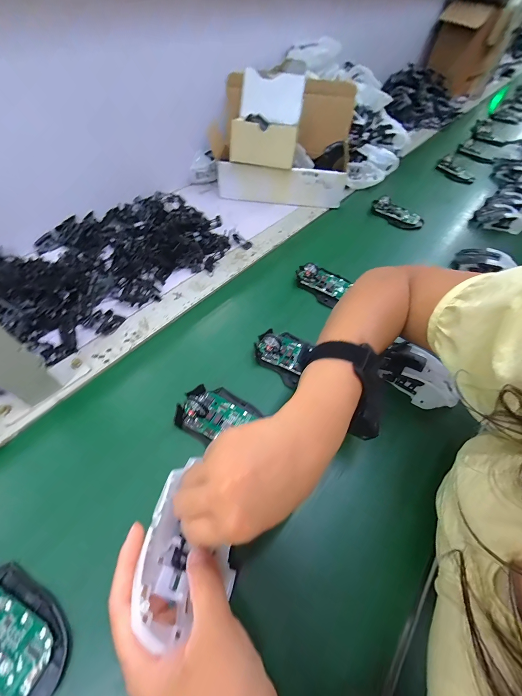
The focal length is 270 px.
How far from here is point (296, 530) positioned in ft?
0.908

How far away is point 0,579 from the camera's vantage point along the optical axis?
0.741 feet

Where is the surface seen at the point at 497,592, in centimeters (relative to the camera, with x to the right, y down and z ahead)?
(13.8, 14.3, 16.0)

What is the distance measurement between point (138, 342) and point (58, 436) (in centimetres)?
14.6

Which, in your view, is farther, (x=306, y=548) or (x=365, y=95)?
(x=365, y=95)

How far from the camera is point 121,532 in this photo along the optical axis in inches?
12.54

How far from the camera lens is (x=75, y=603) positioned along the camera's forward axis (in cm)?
24.6

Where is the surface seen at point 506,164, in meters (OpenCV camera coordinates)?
(0.703, -0.525, 0.784)

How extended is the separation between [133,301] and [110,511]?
0.912 feet

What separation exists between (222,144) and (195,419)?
0.610 m

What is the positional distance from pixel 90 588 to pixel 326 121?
32.77 inches

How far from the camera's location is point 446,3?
4.178 ft

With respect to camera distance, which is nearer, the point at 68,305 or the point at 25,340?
the point at 25,340

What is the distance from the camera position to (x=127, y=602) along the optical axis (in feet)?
0.545

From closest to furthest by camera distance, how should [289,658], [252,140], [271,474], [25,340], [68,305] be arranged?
[271,474] < [289,658] < [25,340] < [68,305] < [252,140]

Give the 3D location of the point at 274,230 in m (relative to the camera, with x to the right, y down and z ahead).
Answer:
(0.027, -0.239, 0.556)

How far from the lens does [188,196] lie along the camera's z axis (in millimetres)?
592

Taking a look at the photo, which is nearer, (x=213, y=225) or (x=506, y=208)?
(x=213, y=225)

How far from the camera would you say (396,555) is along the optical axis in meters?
0.269

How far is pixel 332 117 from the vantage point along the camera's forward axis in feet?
1.882

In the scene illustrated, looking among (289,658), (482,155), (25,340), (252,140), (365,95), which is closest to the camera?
(289,658)

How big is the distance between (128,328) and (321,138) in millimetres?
573

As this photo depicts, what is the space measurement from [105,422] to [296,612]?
1.016 ft
